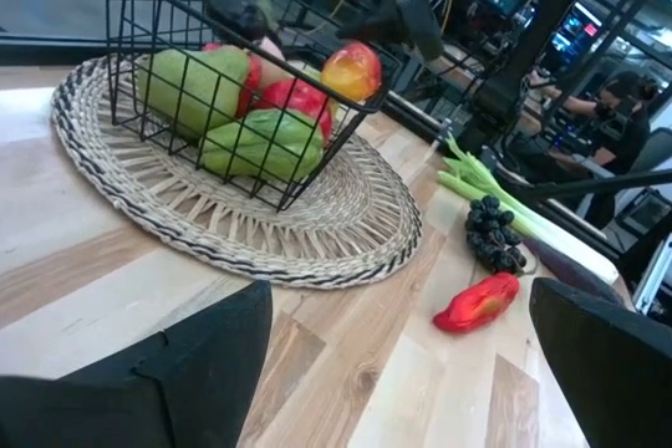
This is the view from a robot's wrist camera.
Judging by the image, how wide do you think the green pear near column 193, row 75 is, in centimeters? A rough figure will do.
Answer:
about 9 cm
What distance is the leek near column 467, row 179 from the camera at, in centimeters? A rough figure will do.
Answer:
about 65 cm
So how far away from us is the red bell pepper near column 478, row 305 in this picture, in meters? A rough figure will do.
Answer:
about 0.36 m
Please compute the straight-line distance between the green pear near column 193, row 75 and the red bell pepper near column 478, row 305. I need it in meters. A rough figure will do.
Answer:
about 0.31 m
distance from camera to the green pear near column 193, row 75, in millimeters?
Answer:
about 335 mm
